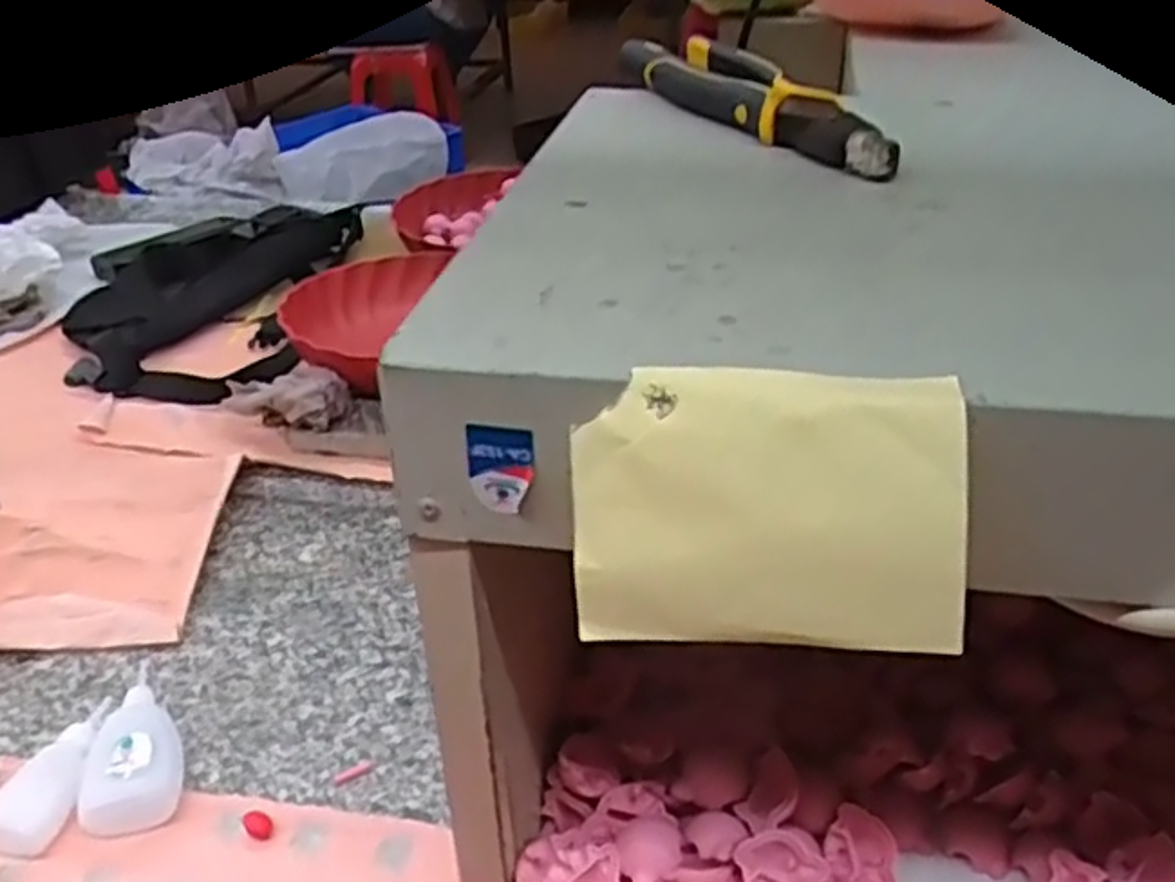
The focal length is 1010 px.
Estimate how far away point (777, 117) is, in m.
0.459
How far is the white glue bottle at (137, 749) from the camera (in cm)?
51.2
